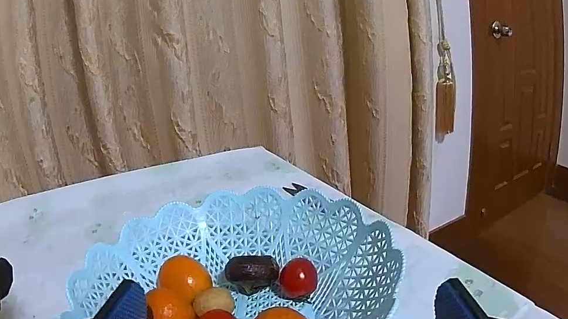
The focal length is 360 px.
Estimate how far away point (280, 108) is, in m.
0.819
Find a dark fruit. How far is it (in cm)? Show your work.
Location: (251, 268)
Edges: (223, 275), (278, 275)
Size in the image = 278 - 223 = 55 px
Physical size ≈ 3.9 cm
Depth = focal length * physical size / size in the image = 360 * 3.9 / 55 = 25.5 cm
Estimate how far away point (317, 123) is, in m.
0.888
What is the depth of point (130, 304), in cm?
9.8
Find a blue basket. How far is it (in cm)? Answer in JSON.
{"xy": [338, 232], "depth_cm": 27.0}
